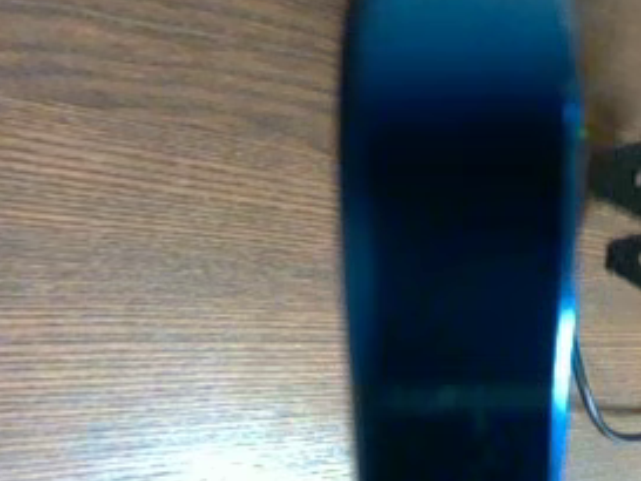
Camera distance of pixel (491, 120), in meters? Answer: 0.044
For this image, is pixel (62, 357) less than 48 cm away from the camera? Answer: Yes
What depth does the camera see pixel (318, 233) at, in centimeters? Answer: 25.6
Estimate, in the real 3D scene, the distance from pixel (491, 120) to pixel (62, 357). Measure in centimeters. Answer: 19.2
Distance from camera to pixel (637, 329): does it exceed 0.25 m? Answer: Yes
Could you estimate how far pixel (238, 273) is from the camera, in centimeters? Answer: 24.2
